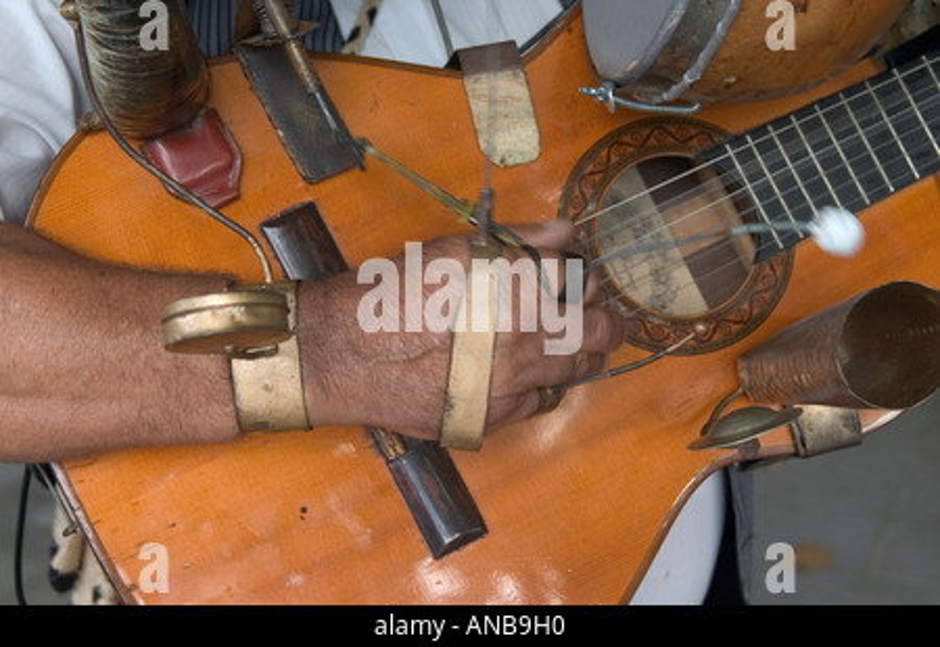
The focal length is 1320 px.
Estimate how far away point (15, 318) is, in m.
0.664
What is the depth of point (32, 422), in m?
0.673
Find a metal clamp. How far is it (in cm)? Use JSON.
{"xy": [633, 105], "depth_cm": 72.1}
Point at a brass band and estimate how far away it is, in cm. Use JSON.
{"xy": [473, 353], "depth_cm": 67.4}
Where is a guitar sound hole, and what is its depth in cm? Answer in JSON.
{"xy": [671, 236], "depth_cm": 78.8}
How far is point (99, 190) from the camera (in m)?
0.698
